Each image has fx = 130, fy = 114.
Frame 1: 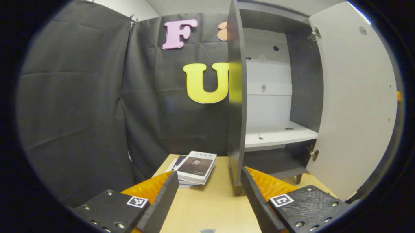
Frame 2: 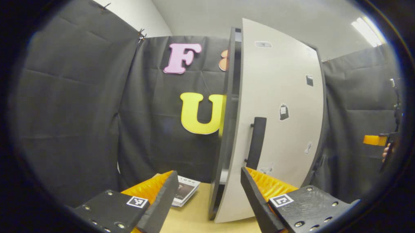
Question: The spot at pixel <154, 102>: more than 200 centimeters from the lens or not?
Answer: No

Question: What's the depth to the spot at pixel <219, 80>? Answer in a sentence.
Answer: The range from the camera to the spot at pixel <219, 80> is 94.5 centimeters.

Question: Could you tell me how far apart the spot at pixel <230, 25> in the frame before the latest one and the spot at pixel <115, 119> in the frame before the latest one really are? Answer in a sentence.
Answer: As the crow flies, the spot at pixel <230, 25> in the frame before the latest one to the spot at pixel <115, 119> in the frame before the latest one is 98.0 centimeters.

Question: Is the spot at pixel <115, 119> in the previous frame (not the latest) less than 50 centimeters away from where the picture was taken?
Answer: No

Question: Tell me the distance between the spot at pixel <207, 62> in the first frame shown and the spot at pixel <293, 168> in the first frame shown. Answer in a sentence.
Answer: distance from the spot at pixel <207, 62> in the first frame shown to the spot at pixel <293, 168> in the first frame shown is roughly 93.7 centimeters

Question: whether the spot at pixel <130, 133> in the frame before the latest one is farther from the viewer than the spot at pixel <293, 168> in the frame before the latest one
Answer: Yes

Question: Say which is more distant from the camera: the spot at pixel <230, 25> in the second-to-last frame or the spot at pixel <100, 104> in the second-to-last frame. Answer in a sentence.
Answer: Of the spot at pixel <230, 25> in the second-to-last frame and the spot at pixel <100, 104> in the second-to-last frame, the one farther from the camera is the spot at pixel <100, 104> in the second-to-last frame.

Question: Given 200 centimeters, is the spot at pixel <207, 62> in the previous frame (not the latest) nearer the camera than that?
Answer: Yes

